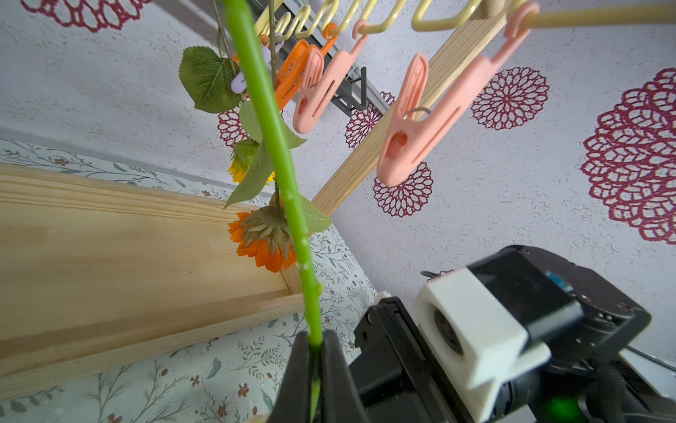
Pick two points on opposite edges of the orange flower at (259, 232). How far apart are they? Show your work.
True size ≈ 5.8 cm
Endpoints: (254, 211), (268, 269)
Apparent size = √((268 - 254)² + (269 - 211)²) = 60 px
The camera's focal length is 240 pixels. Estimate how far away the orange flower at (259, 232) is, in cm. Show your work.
Distance from the camera = focal length · true size / apparent size = 240 · 5.8 / 60 = 23.2 cm
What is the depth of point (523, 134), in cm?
63.2
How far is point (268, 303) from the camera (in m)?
0.395
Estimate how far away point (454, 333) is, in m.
0.096
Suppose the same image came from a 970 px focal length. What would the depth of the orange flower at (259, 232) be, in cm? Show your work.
Distance from the camera = focal length · true size / apparent size = 970 · 5.8 / 60 = 93.8 cm
